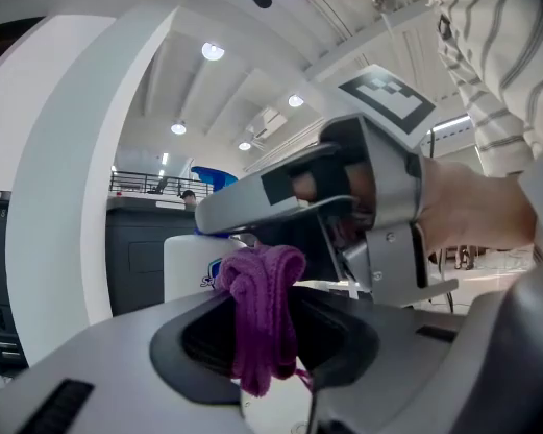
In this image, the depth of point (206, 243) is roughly 0.12 meters.
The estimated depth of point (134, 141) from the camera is 3.93 meters.
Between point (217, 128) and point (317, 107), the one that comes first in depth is point (317, 107).
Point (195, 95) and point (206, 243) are 6.10 meters apart.
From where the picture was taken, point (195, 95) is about 4.01 meters away.
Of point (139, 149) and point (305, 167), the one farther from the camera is point (139, 149).
